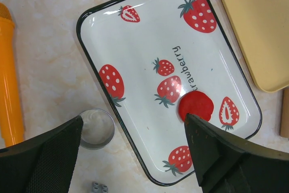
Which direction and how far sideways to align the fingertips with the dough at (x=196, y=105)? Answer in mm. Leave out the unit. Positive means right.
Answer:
+116
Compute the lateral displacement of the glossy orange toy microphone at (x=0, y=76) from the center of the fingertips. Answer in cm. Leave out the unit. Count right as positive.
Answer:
-21.1
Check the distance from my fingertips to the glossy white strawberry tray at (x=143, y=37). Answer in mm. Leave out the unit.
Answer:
230
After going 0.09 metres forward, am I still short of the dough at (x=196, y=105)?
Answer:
yes
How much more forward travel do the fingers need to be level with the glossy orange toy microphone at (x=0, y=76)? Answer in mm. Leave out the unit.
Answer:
115
